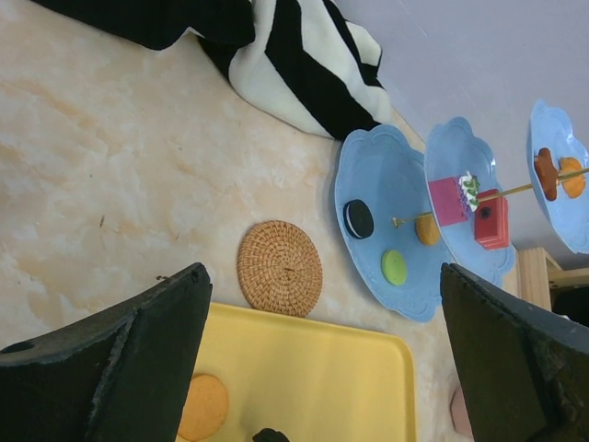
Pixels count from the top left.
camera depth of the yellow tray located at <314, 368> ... 0.368 m.
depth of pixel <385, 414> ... 0.413 m.
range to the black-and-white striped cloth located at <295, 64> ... 0.402 m.
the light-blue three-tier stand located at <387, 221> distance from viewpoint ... 0.510 m.
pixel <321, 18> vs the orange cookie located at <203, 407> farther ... Pixel <321, 18>.
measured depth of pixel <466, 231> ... 0.437 m.
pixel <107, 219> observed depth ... 0.292 m.
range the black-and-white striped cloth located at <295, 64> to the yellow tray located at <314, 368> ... 0.297 m.
